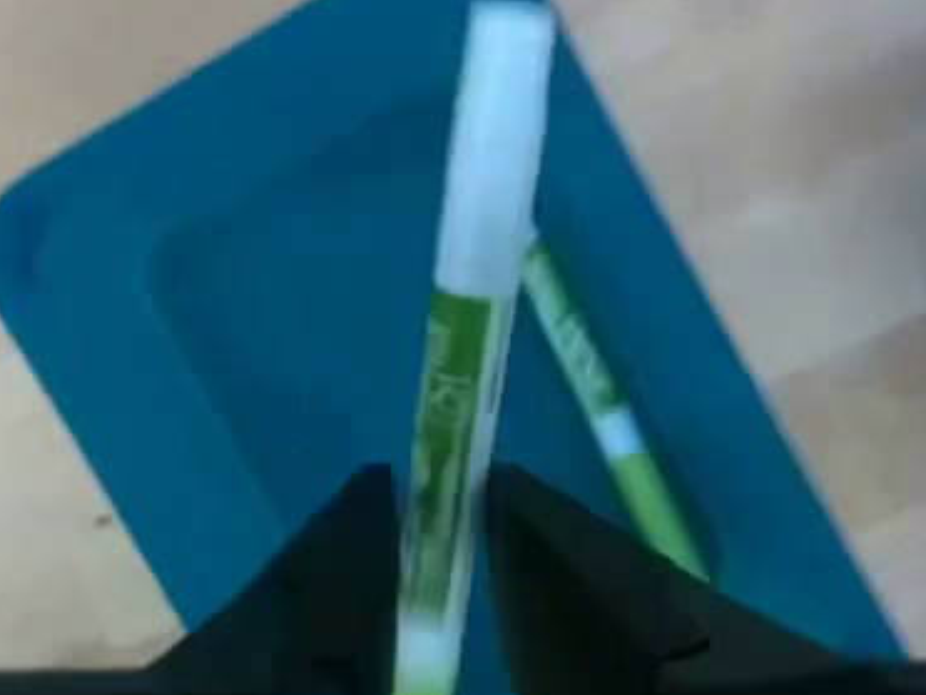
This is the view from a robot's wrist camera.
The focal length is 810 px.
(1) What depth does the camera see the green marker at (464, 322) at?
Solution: 10.0 centimeters
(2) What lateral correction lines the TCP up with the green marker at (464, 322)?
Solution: Right 0.3 centimeters
